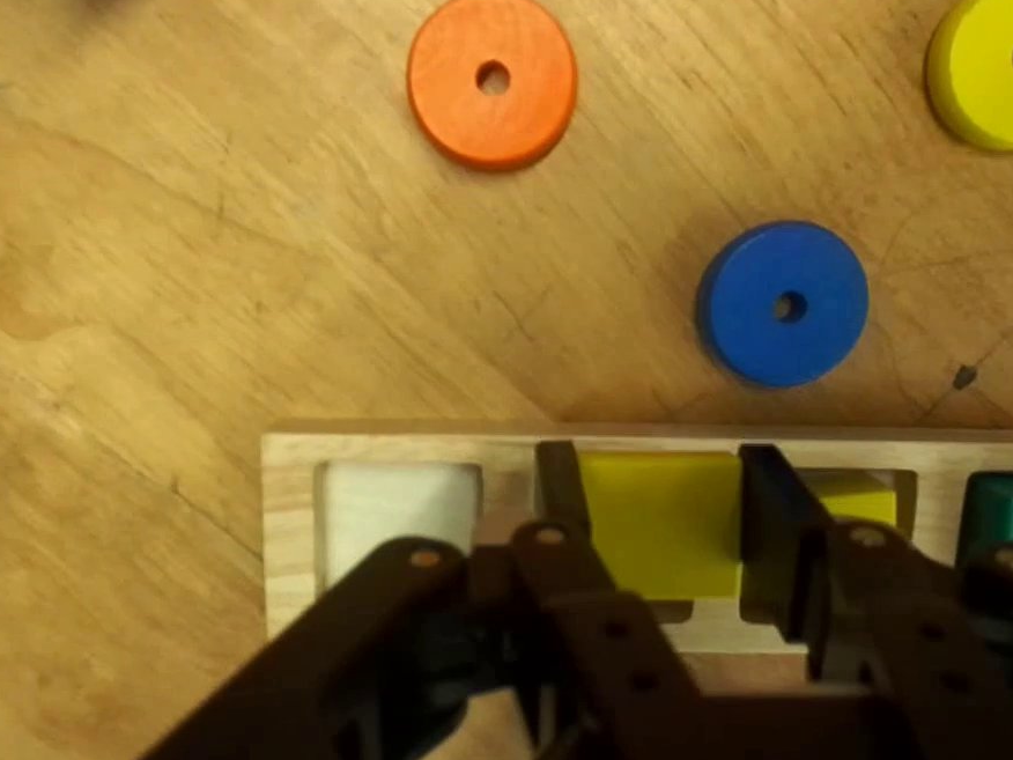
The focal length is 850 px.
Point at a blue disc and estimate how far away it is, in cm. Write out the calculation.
Pixel: (784, 286)
Opposite edges: (723, 364), (844, 243)
Apparent size = sqrt((844 - 723)^2 + (364 - 243)^2) = 171 px
Physical size: about 3.7 cm
Distance = focal length * physical size / apparent size = 850 * 3.7 / 171 = 18.4 cm
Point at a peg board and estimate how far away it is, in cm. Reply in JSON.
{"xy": [938, 454], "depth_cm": 19.4}
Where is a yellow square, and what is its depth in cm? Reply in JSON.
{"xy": [660, 494], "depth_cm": 16.5}
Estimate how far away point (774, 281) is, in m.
0.190
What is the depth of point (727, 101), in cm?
19.2
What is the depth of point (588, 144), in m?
0.194
